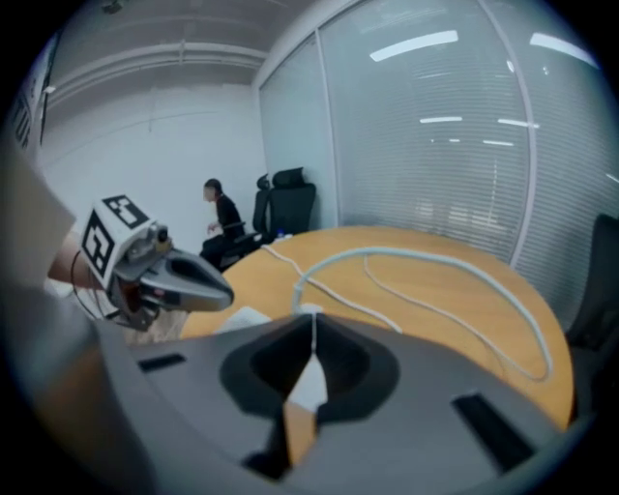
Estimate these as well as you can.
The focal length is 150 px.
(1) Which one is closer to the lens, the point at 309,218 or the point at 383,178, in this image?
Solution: point at 383,178
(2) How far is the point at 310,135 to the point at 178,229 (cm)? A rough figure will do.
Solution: 174
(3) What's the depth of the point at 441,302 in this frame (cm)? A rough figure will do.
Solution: 24
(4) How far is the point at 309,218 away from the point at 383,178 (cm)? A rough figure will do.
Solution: 62
